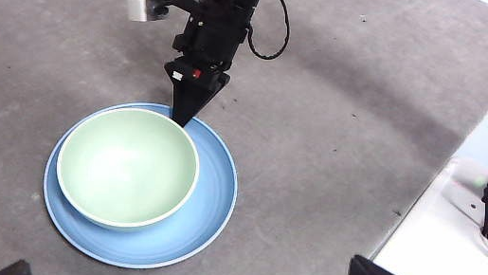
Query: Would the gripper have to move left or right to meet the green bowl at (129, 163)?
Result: Left
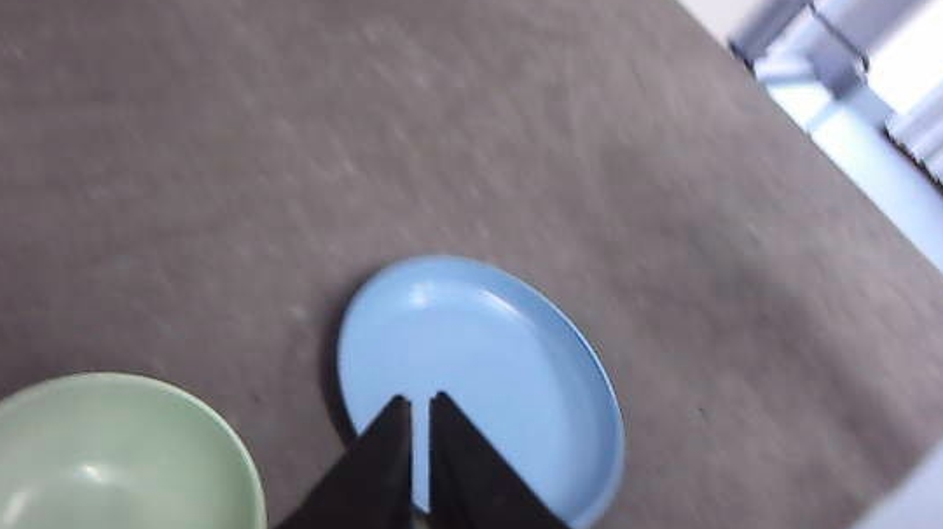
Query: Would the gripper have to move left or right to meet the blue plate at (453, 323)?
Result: Right
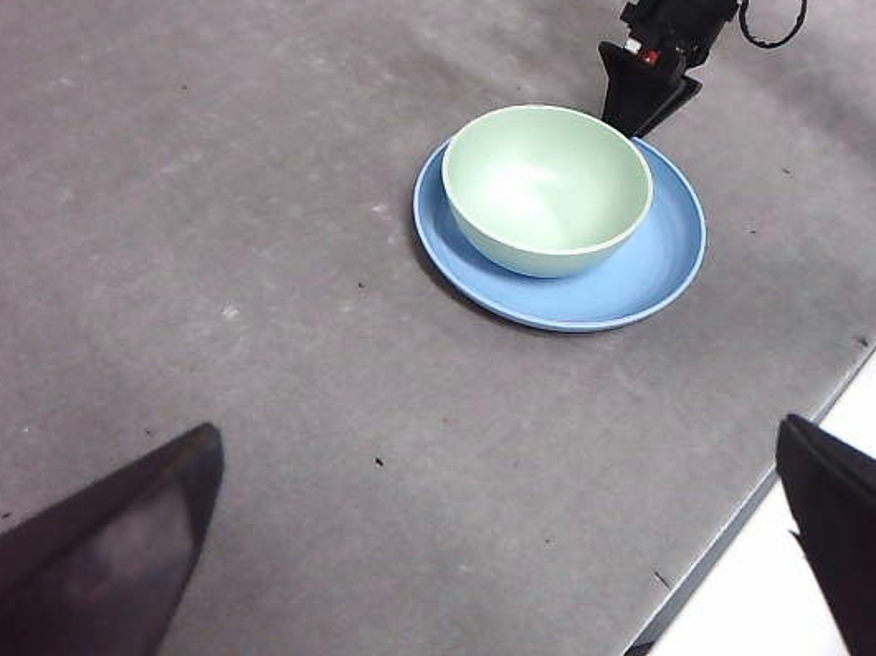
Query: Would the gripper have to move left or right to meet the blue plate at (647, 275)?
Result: Right
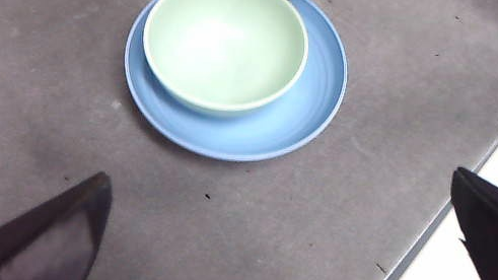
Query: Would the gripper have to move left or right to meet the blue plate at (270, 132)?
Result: Left
